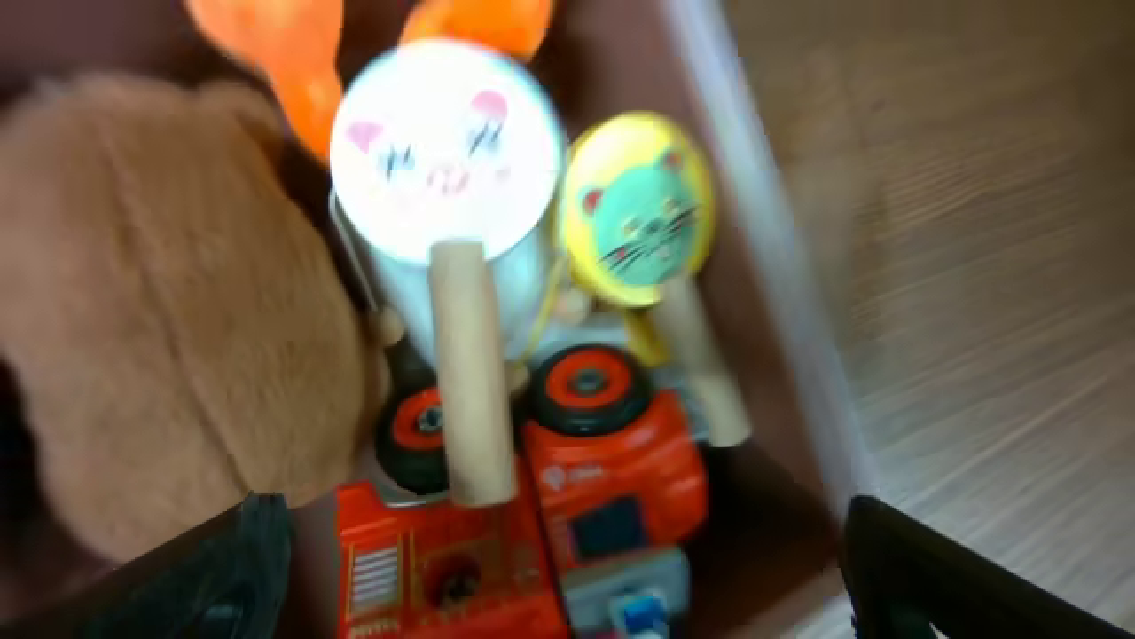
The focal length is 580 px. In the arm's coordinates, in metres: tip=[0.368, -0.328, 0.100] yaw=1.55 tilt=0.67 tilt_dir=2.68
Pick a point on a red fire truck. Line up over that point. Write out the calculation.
Red fire truck: pixel (534, 517)
Going straight down, the gripper lands at: (513, 493)
Gap right in the picture ≈ 0.006 m
Gap up in the picture ≈ -0.006 m
Picture right, in the arm's axes = (cos(yaw), sin(yaw)) = (cos(1.55), sin(1.55)) = (0.021, 1.000)
Picture up, in the arm's axes = (-sin(yaw), cos(yaw)) = (-1.000, 0.021)
Move = gap right * picture right + gap up * picture up = 0.006 * (0.021, 1.000) + (-0.006) * (-1.000, 0.021) = (0.006, 0.006) m
Target = tip + move = (0.368, -0.328) + (0.006, 0.006) = (0.374, -0.322) m
Distance to move = sqrt(0.006^2 + 0.006^2) = 0.008 m
Already lined up (within 0.02 m)? 0.008 < 0.02, so yes
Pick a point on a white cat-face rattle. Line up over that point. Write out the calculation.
White cat-face rattle: pixel (446, 142)
Going straight down, the gripper lands at: (513, 493)
Gap right in the picture ≈ -0.019 m
Gap up in the picture ≈ 0.076 m
Picture right, in the arm's axes = (cos(yaw), sin(yaw)) = (cos(1.55), sin(1.55)) = (0.021, 1.000)
Picture up, in the arm's axes = (-sin(yaw), cos(yaw)) = (-1.000, 0.021)
Move = gap right * picture right + gap up * picture up = -0.019 * (0.021, 1.000) + 0.076 * (-1.000, 0.021) = (-0.076, -0.017) m
Target = tip + move = (0.368, -0.328) + (-0.076, -0.017) = (0.292, -0.345) m
Distance to move = sqrt((-0.076)^2 + (-0.017)^2) = 0.078 m
Already lined up (within 0.02 m)? 0.078 >= 0.02, so no
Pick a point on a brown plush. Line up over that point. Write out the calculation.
Brown plush: pixel (162, 302)
Going straight down, the gripper lands at: (513, 493)
Gap right in the picture ≈ -0.068 m
Gap up in the picture ≈ 0.037 m
Picture right, in the arm's axes = (cos(yaw), sin(yaw)) = (cos(1.55), sin(1.55)) = (0.021, 1.000)
Picture up, in the arm's axes = (-sin(yaw), cos(yaw)) = (-1.000, 0.021)
Move = gap right * picture right + gap up * picture up = -0.068 * (0.021, 1.000) + 0.037 * (-1.000, 0.021) = (-0.038, -0.067) m
Target = tip + move = (0.368, -0.328) + (-0.038, -0.067) = (0.330, -0.395) m
Distance to move = sqrt((-0.038)^2 + (-0.067)^2) = 0.077 m
Already lined up (within 0.02 m)? 0.077 >= 0.02, so no
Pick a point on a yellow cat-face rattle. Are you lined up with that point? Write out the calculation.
Yellow cat-face rattle: pixel (639, 197)
Going straight down, the gripper lands at: (513, 493)
Gap right in the picture ≈ 0.031 m
Gap up in the picture ≈ 0.073 m
Picture right, in the arm's axes = (cos(yaw), sin(yaw)) = (cos(1.55), sin(1.55)) = (0.021, 1.000)
Picture up, in the arm's axes = (-sin(yaw), cos(yaw)) = (-1.000, 0.021)
Move = gap right * picture right + gap up * picture up = 0.031 * (0.021, 1.000) + 0.073 * (-1.000, 0.021) = (-0.072, 0.033) m
Target = tip + move = (0.368, -0.328) + (-0.072, 0.033) = (0.296, -0.295) m
Distance to move = sqrt((-0.072)^2 + 0.033^2) = 0.079 m
Lined up (within 0.02 m)? 0.079 >= 0.02, so no
